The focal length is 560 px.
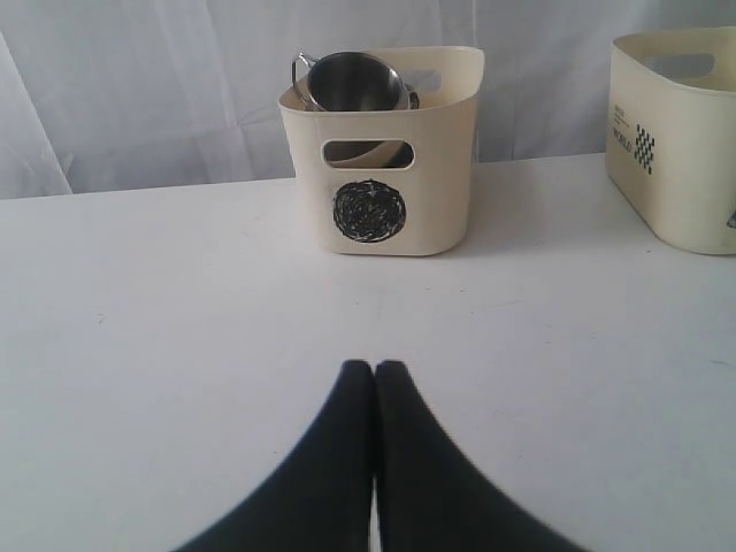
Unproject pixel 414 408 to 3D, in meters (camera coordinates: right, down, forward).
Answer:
(0.008, 0.026, 0.094)

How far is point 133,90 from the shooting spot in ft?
2.458

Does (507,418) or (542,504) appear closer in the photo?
(542,504)

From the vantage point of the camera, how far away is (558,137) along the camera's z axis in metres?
0.767

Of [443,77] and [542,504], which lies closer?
[542,504]

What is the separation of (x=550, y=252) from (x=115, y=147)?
598 millimetres

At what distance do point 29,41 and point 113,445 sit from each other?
59.4cm

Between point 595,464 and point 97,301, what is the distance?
16.63 inches

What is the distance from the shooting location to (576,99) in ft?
2.434

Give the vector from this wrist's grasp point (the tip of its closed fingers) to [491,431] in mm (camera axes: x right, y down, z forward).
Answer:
(73, 77, 221)

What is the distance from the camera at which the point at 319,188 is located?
50.0cm

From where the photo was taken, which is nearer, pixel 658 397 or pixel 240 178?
pixel 658 397

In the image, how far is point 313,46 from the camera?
0.718m

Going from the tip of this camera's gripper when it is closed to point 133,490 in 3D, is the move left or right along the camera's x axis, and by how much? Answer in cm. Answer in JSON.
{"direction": "left", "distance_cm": 13.4}

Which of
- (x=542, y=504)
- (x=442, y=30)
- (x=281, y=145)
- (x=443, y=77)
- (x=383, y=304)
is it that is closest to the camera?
(x=542, y=504)

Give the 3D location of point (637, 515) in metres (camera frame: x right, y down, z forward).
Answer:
(0.136, 0.133, 0.286)

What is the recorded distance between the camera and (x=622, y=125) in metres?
0.564

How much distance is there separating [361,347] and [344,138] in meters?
0.170

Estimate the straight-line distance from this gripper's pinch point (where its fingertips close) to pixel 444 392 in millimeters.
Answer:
265

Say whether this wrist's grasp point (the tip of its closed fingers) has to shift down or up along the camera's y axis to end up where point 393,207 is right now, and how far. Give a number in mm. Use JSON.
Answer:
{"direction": "up", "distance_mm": 70}

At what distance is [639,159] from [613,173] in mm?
80

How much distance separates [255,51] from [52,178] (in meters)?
0.353

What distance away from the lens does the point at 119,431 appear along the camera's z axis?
367 mm

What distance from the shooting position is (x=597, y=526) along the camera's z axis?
283 mm

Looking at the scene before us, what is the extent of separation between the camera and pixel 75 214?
2.262 ft

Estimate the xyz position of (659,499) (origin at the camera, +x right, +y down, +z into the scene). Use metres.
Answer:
(0.150, 0.127, 0.293)

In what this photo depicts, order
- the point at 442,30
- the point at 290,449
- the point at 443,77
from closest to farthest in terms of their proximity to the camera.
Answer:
the point at 290,449 < the point at 443,77 < the point at 442,30
